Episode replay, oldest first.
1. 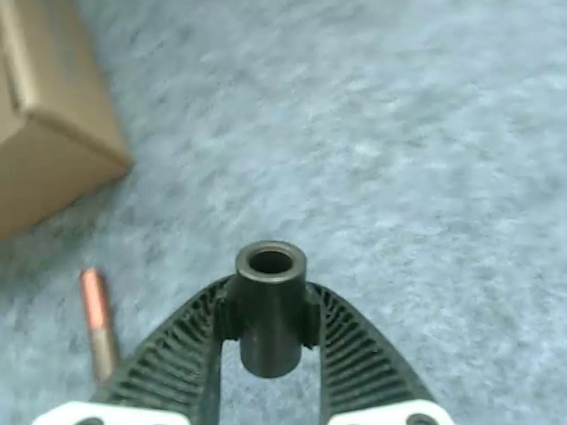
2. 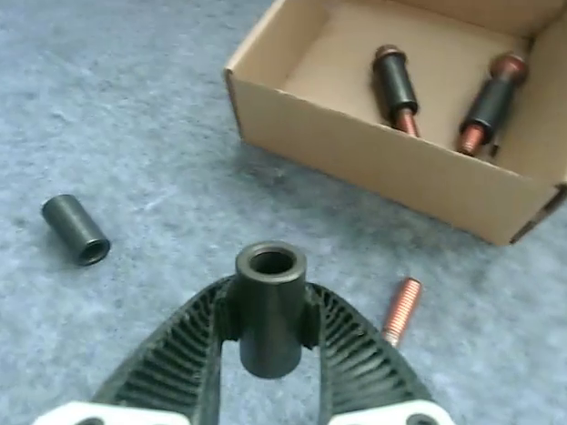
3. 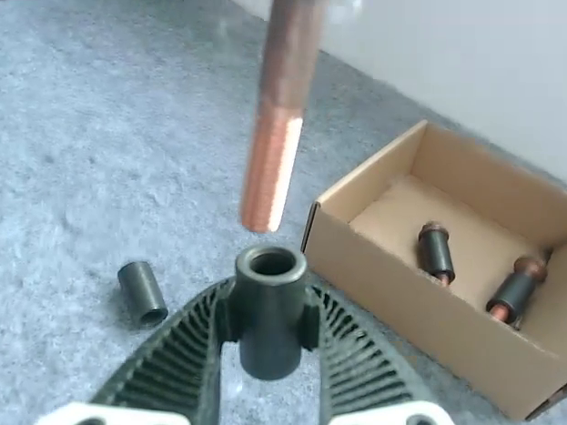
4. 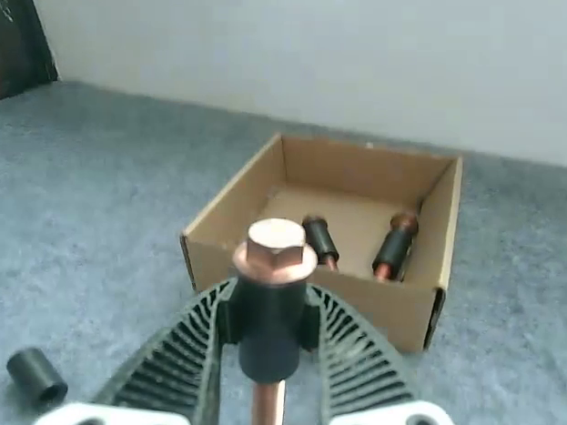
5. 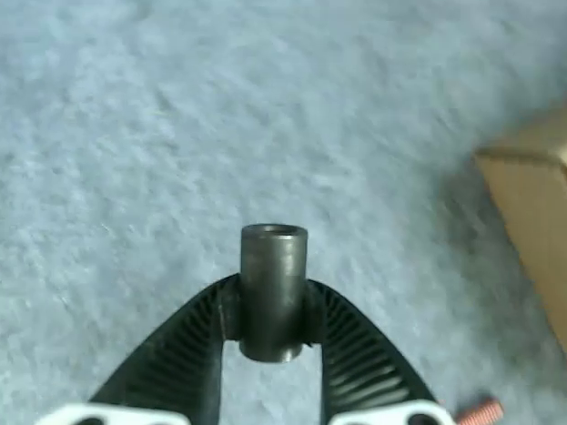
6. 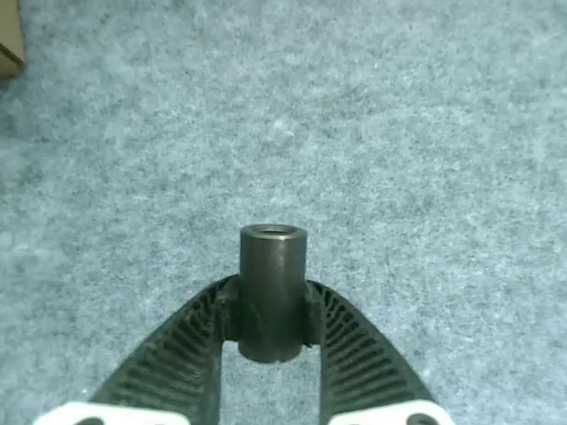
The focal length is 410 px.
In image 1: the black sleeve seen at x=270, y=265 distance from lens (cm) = 11.3
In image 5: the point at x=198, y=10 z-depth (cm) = 14.9
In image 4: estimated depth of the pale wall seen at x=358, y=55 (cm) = 42.8
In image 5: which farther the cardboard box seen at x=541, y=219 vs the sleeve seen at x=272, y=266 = cardboard box
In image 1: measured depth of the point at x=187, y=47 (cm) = 19.7
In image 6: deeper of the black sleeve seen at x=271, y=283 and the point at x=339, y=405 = black sleeve seen at x=271, y=283
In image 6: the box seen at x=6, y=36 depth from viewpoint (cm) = 15.7
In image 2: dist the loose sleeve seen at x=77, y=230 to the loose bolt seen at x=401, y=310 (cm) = 15.2
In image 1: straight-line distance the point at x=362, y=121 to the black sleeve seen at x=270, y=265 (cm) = 7.8
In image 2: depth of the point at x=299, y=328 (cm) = 11.3
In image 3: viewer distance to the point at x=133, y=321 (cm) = 21.8
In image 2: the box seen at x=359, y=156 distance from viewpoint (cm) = 19.3
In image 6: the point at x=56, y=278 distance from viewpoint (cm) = 15.6
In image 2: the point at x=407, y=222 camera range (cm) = 20.3
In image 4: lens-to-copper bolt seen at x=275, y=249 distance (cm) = 10.1
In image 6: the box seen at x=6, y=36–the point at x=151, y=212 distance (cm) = 8.5
